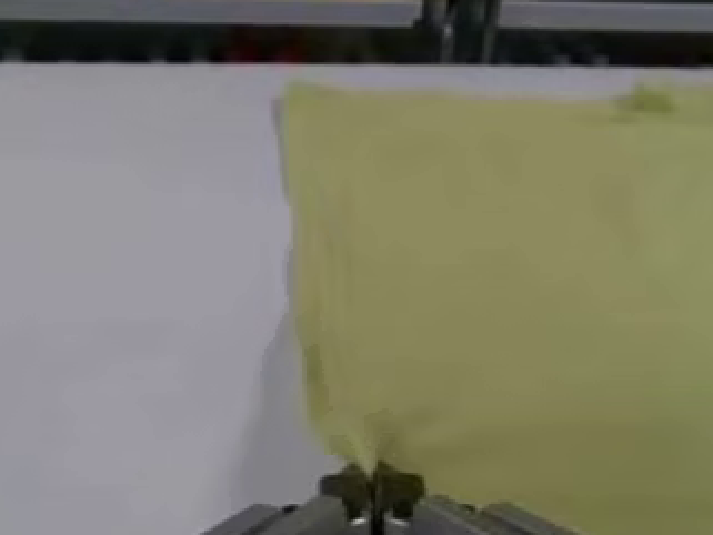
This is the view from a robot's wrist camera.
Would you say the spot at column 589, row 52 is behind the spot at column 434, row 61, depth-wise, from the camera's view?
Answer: Yes.
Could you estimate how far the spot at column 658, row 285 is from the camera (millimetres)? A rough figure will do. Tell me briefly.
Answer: I'd say 377 millimetres.
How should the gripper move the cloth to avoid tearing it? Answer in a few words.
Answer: Hold it gently and move slowly.
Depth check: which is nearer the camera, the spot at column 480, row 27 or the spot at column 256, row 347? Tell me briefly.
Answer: Looks like the spot at column 256, row 347.
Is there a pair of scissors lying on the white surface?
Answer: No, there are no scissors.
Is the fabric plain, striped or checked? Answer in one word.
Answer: Plain
